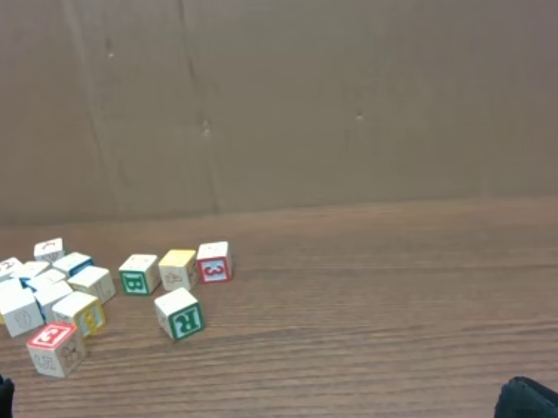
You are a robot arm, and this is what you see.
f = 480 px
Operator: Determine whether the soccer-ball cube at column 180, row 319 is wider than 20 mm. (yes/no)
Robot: yes
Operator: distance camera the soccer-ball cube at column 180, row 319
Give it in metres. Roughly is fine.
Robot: about 0.41 m
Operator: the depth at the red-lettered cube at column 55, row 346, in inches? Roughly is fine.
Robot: about 15 in
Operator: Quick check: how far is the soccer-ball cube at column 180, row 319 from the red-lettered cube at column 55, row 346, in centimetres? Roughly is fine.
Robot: about 10 cm
